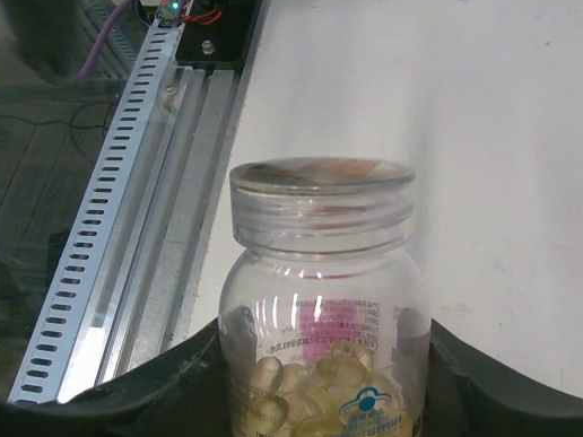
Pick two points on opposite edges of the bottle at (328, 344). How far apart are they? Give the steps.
Physical size ≈ 4.7 cm
Opposite edges: (222, 344), (428, 344)
Size in pixels = 428 − 222 = 206 px
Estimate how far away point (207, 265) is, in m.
0.346
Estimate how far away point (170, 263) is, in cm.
35.5
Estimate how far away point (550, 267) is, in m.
0.320
